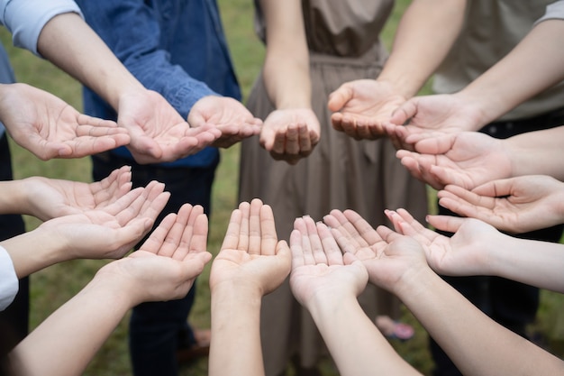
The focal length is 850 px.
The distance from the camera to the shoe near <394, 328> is 250cm.
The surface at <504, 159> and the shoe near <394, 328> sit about 87cm from each other.
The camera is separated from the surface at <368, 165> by 202cm.
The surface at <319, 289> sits 150cm from the camera.
